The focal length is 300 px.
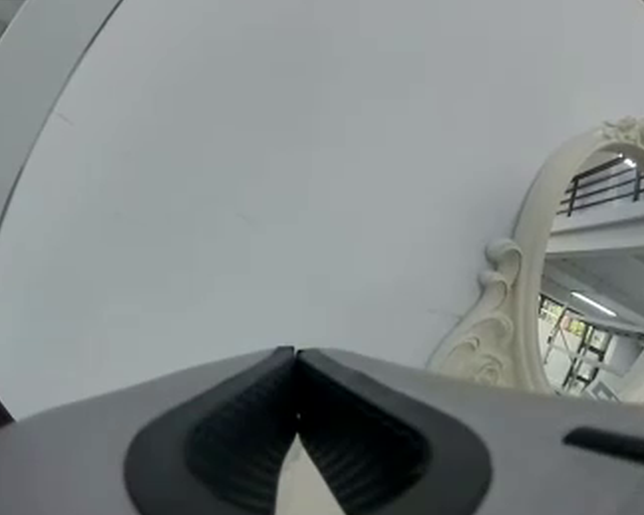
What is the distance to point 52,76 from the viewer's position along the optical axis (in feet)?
1.803

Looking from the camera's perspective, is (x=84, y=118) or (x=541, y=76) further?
(x=84, y=118)

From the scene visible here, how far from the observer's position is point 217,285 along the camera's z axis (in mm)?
585

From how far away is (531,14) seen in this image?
528 mm

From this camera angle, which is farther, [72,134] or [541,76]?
[72,134]

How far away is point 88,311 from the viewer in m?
0.604

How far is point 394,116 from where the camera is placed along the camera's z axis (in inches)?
21.93

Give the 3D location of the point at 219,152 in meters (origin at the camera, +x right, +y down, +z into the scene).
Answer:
(-0.218, -0.221, 0.581)

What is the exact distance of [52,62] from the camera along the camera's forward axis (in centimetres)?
52.5

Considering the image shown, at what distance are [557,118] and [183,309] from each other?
92.2 cm

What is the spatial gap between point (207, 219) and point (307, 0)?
0.587 m

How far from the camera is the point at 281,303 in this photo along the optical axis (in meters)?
0.577

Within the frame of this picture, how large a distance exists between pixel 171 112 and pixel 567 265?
942 millimetres

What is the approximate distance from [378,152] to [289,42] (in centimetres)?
33.7

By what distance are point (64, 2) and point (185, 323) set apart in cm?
91.1

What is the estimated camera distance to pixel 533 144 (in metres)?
0.541

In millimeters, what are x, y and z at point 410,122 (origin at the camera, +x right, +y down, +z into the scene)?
(185, -270, 556)

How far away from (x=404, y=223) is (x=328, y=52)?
1.348ft

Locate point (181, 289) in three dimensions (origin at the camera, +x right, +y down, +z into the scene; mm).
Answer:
(-291, 73, 590)

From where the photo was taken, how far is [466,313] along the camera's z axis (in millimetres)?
557
